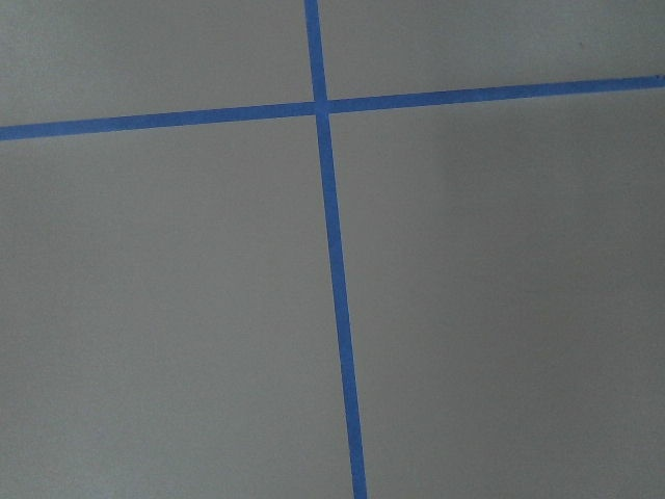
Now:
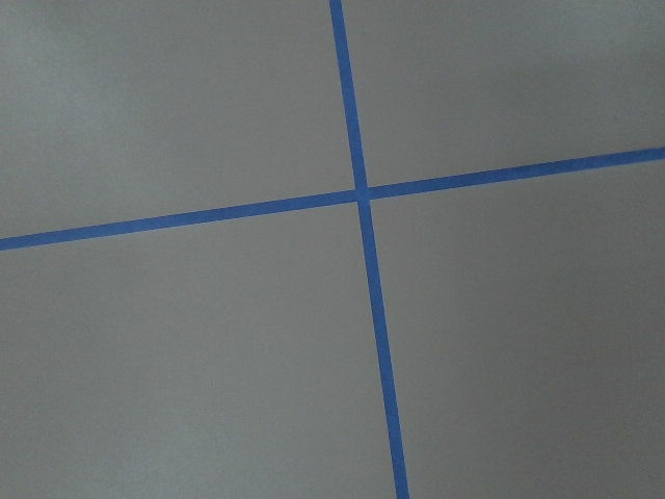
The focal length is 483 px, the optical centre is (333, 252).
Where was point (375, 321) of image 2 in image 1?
[330, 243]
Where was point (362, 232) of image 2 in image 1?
[319, 147]
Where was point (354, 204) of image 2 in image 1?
[313, 117]
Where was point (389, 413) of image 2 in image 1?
[340, 340]
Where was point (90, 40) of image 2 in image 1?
out of view
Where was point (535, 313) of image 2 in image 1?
[493, 239]
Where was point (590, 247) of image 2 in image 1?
[549, 175]
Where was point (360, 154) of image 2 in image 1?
[320, 63]
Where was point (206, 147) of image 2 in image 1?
[149, 43]
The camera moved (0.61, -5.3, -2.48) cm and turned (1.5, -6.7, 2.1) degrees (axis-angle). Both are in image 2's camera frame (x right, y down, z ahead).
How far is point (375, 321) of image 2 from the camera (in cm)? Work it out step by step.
Match in image 1: (330, 243)
Lens distortion: small
Without the rotation = (330, 243) rotated by (-1.5, 6.7, -2.1) degrees = (387, 255)
Shift in y = 255 - 321 = -66 px
Pixels from centre = 255 - 252 = 3 px
Depth = (focal length · move down - pixels from centre · move ahead) / shift = (483 · (-5.3) - 3 · (-2.48)) / (-66) = (-2559.9 - (-7.44)) / (-66) = -2552.46 / (-66) = 38.7 cm
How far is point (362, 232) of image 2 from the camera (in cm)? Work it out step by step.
Match in image 1: (319, 147)
Lens distortion: small
Without the rotation = (319, 147) rotated by (-1.5, 6.7, -2.1) degrees = (372, 159)
Shift in y = 159 - 232 = -73 px
Pixels from centre = 159 - 252 = -93 px
Depth = (focal length · move down - pixels from centre · move ahead) / shift = (483 · (-5.3) - (-93) · (-2.48)) / (-73) = (-2559.9 - 230.64) / (-73) = -2790.54 / (-73) = 38.2 cm
